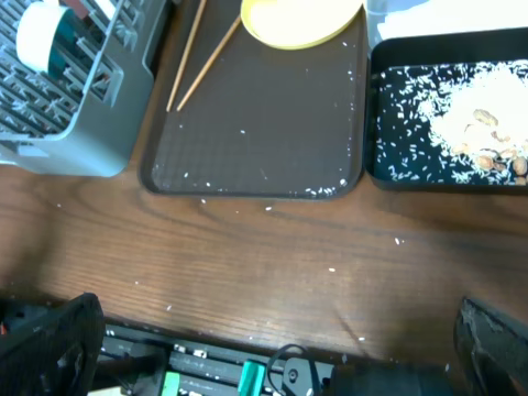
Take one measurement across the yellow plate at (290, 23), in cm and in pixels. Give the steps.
Physical size ~ 15.3 cm
Edge pixels: (243, 24), (348, 24)
Apparent size = 348 - 243 = 105 px
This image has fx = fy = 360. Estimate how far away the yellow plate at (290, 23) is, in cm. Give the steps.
Distance from the camera = focal length * physical size / apparent size = 360 * 15.3 / 105 = 52.5 cm
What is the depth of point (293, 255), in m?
0.396
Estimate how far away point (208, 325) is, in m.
0.396
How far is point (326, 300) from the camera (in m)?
0.369
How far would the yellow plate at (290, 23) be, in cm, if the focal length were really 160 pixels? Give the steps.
Distance from the camera = focal length * physical size / apparent size = 160 * 15.3 / 105 = 23.3 cm
